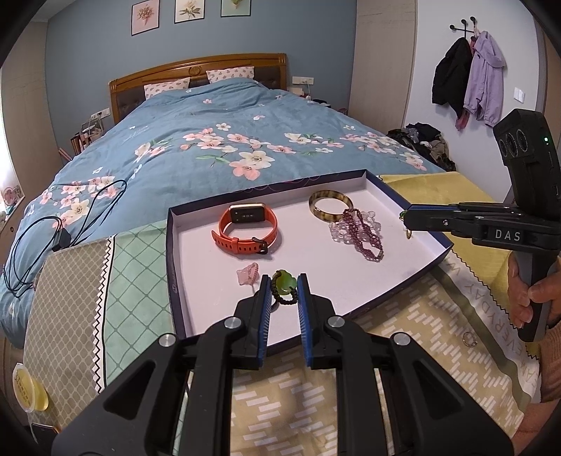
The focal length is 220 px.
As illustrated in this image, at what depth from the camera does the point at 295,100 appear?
54.16 inches

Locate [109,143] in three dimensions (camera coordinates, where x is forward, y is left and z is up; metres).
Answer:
(0.771, 0.881, 0.417)

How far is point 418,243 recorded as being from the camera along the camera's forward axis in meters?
0.243

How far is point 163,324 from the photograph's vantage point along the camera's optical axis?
15.6cm

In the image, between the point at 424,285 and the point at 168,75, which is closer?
the point at 424,285

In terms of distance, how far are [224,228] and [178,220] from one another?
60 millimetres

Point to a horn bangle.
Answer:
[330, 205]

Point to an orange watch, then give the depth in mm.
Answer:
[247, 230], 250 mm

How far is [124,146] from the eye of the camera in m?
0.696

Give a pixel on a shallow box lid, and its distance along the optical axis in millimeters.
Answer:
[182, 266], 206 millimeters

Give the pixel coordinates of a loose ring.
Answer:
[469,339]

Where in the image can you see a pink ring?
(247, 273)

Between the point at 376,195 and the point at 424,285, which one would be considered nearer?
the point at 424,285

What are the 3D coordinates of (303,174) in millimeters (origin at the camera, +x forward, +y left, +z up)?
(498, -49, 120)

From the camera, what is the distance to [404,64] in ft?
4.344

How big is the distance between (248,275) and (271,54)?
2.273m

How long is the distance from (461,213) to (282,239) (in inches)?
7.16

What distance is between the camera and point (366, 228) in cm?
24.4

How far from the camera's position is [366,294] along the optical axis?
0.622ft

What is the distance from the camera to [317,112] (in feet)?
3.625

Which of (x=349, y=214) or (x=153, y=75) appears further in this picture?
(x=153, y=75)

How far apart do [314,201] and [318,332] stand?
238 millimetres
